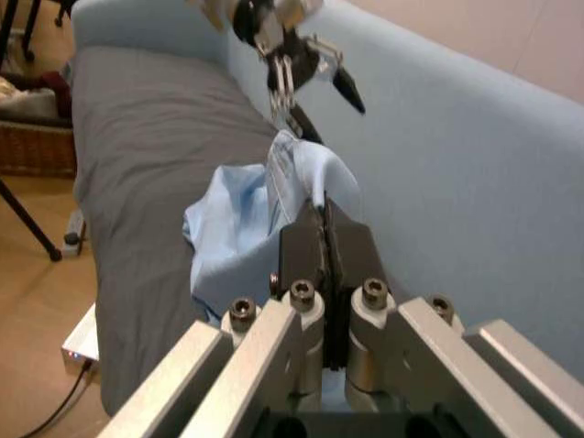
Work out whether the wood floor located at <36, 301> or the woven basket located at <32, 149> is the more distant one.
Answer:
woven basket
Work out whether point <14, 248> or point <554, 243> is the more distant one.
Answer:
point <14, 248>
Work out whether point <48, 184> or point <57, 258> is the more distant one.
Answer:
point <48, 184>
Work out whether point <522, 250> or point <60, 216> is the more distant one.
Answer:
point <60, 216>
